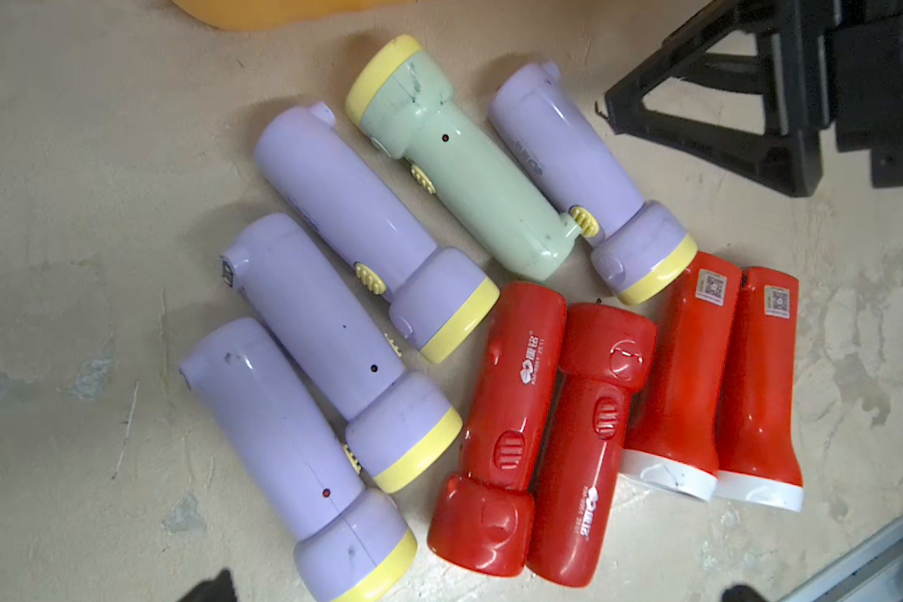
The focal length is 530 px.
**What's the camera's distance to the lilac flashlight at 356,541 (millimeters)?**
205 mm

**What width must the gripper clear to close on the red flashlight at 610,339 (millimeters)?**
34 mm

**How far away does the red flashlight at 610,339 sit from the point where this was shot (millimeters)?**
240 mm

